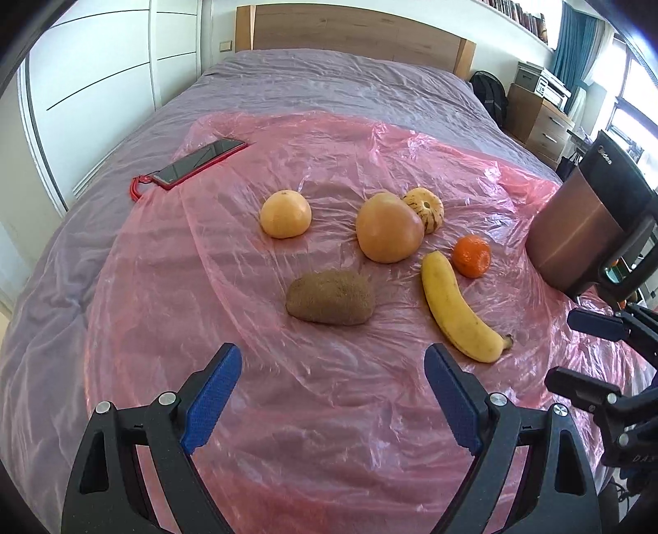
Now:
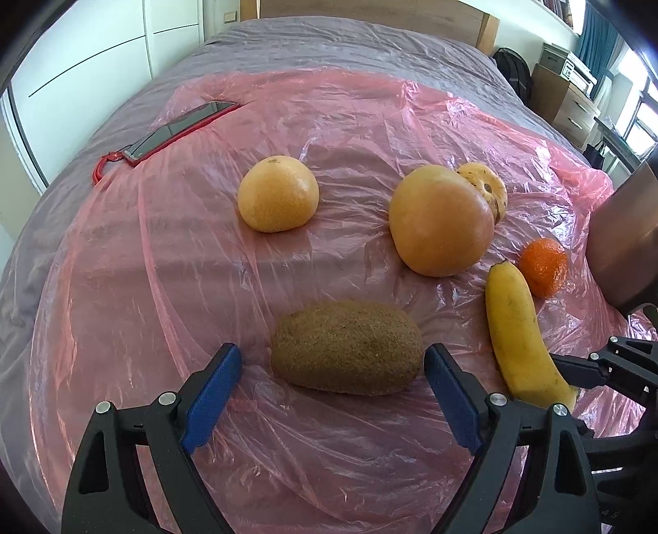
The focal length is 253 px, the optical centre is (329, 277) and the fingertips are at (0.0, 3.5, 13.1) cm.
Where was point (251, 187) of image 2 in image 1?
[269, 210]
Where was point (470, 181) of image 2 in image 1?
[411, 202]
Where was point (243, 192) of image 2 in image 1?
[264, 214]
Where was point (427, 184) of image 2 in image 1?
[378, 205]
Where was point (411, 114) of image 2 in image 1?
[376, 154]
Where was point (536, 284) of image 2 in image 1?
[464, 266]
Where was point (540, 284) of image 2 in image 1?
[467, 267]
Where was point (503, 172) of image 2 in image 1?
[447, 192]
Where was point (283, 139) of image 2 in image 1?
[285, 176]
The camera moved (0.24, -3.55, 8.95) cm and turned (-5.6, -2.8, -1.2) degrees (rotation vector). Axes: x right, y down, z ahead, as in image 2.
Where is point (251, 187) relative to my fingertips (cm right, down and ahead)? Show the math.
Same point in image 1: (269, 210)
Lens distortion: too large to triangulate
Estimated depth: about 13.5 cm
Right of the camera: about -4.5 cm
Down from the camera: about -5.3 cm
Offset = (right, down, depth) - fingertips = (-4.5, -5.3, 13.5) - (0.0, 3.5, 13.1) = (-4.5, -8.8, 0.4) cm
If I closed now, would that point be between the fingertips? no
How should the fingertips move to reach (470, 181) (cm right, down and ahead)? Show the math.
Same point in image 1: (411, 202)
Lens distortion: too large to triangulate
Estimated depth: about 16.0 cm
Right of the camera: about 10.7 cm
Down from the camera: about -7.3 cm
Offset = (right, down, depth) - fingertips = (10.7, -7.3, 16.0) - (0.0, 3.5, 13.1) = (10.7, -10.8, 2.9) cm
If I closed now, would that point be between the fingertips? no
